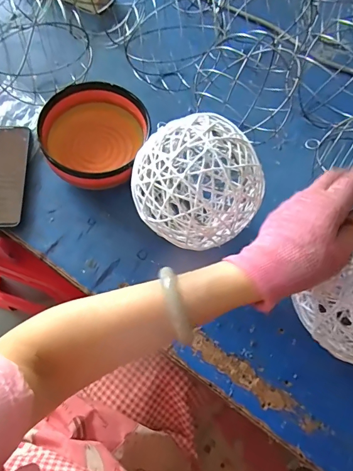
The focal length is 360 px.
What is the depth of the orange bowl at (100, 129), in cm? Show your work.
Edges: (36, 133), (149, 133)
Real span ≈ 16.0 cm
Span in the image = 149 - 36 = 113 px
Distance = focal length × real span / span in the image = 360 × 16.0 / 113 = 51.0 cm
